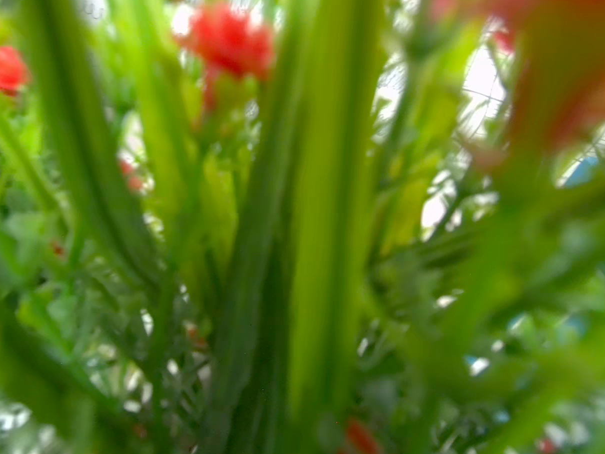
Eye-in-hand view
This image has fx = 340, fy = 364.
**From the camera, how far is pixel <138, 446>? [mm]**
Approx. 78 mm

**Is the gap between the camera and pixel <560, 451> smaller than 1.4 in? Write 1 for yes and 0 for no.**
0

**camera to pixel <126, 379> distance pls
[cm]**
Approx. 9 cm

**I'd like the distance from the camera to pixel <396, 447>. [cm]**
Approx. 8 cm

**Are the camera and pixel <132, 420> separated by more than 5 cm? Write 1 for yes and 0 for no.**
1

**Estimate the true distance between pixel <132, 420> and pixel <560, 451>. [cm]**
Approx. 9 cm

